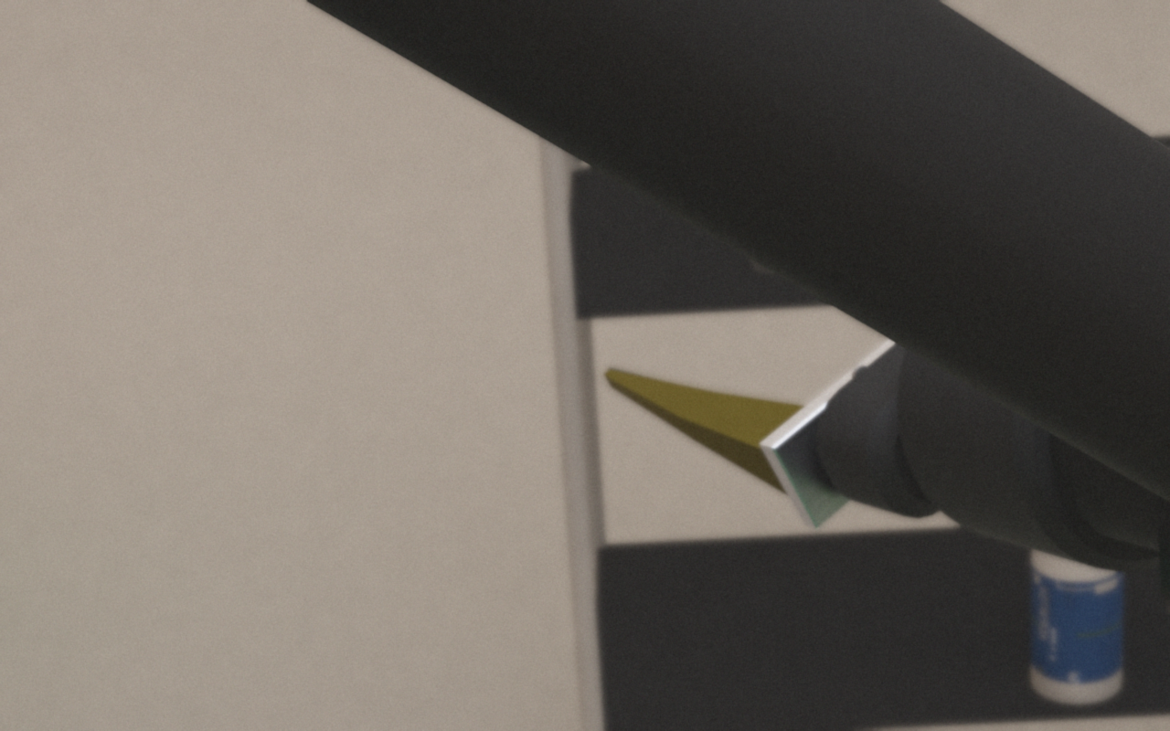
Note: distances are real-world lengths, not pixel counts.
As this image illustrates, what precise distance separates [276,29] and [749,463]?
419.2 centimetres

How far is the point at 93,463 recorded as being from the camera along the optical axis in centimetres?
302.1

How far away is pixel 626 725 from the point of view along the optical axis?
1797mm

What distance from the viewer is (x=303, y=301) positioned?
11.351 ft

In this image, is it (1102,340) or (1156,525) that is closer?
(1102,340)

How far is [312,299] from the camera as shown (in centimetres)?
346.4

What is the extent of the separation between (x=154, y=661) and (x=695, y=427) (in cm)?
200.9

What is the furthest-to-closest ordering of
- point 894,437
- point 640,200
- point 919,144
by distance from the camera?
point 640,200 → point 894,437 → point 919,144

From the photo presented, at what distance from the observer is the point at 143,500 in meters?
2.922

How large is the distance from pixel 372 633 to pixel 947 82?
2227 millimetres

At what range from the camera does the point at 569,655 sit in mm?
2537

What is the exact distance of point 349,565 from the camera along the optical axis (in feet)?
9.001

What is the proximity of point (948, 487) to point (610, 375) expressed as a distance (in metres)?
0.154

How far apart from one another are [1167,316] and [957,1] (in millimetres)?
4266

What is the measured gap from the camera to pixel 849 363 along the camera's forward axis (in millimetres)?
3155

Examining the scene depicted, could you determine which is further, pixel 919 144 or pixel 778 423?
pixel 778 423

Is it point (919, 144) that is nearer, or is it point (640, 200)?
point (919, 144)

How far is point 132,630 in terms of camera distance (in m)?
2.639

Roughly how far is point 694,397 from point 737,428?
0.111 ft

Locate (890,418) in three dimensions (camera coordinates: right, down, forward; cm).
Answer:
(6.6, 1.2, 56.9)

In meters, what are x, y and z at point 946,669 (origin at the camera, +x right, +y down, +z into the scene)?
(0.251, 0.211, 1.840)

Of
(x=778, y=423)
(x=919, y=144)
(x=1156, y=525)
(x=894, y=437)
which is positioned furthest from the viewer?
(x=778, y=423)

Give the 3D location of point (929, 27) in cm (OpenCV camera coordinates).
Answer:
(5.4, -5.3, 41.5)
